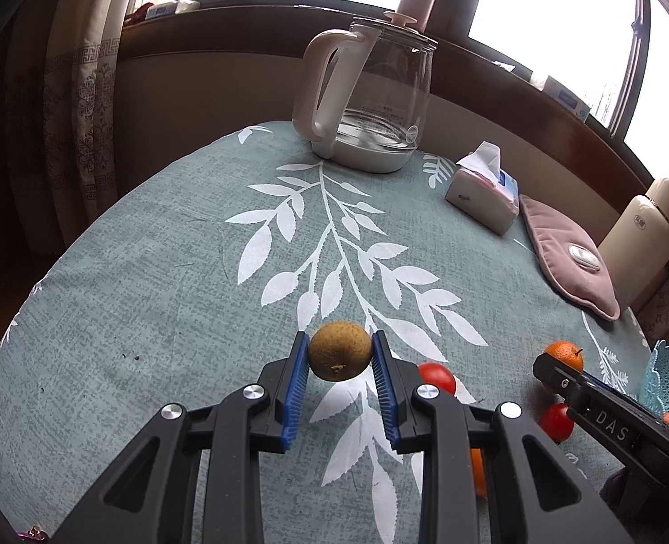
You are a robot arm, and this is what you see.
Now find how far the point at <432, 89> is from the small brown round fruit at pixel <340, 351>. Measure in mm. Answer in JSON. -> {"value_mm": 504}
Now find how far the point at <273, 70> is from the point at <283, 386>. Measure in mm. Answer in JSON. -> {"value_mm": 565}
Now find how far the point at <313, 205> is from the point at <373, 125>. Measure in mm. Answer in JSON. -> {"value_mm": 163}
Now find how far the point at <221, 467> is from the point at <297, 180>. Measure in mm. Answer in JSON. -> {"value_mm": 242}
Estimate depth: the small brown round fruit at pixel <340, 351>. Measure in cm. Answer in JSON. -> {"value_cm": 10.4}
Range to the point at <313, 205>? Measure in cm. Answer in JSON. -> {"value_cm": 22.8}
